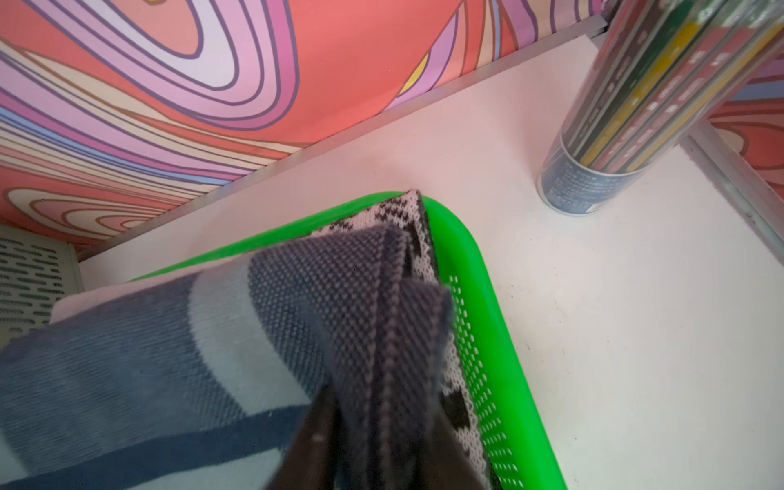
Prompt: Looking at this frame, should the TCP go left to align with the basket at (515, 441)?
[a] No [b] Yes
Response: a

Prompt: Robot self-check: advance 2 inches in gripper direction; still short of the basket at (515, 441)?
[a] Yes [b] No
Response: b

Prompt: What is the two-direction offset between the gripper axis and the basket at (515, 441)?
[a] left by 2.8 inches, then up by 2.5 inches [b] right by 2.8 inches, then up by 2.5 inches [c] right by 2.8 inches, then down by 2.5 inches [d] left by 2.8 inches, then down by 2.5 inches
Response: c

